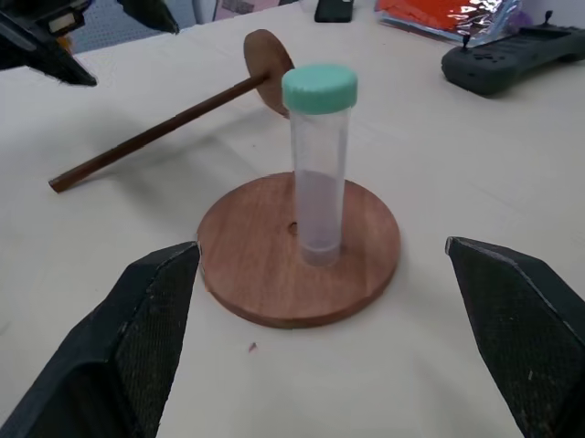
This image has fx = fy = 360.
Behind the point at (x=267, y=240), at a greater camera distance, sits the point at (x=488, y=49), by 204 mm.
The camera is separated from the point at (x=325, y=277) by 222 mm.
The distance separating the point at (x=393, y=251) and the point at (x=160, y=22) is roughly 220 mm.
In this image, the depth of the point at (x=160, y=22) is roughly 243 mm.
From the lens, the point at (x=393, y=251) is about 235 mm away.
